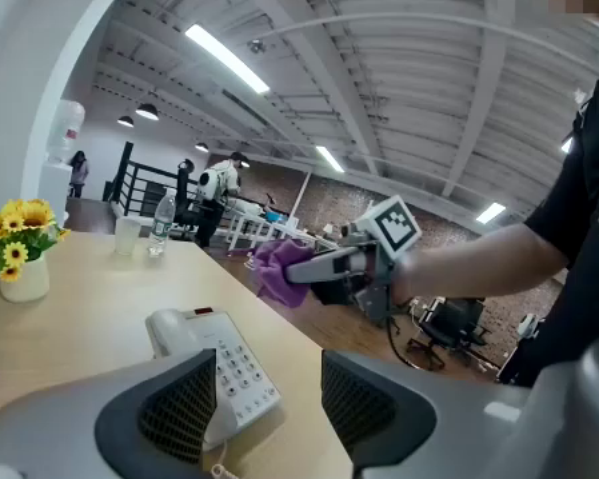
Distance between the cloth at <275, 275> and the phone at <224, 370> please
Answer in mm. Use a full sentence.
Taking depth into account, the cloth at <275, 275> and the phone at <224, 370> are 174 millimetres apart.

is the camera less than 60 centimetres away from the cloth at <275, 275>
Yes

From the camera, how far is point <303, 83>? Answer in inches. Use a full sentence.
Measured from the camera, point <303, 83> is 107.9 inches away.

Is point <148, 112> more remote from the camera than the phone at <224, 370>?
Yes

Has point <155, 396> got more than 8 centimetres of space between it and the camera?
No

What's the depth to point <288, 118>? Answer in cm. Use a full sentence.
The camera is separated from point <288, 118> by 399.4 centimetres.

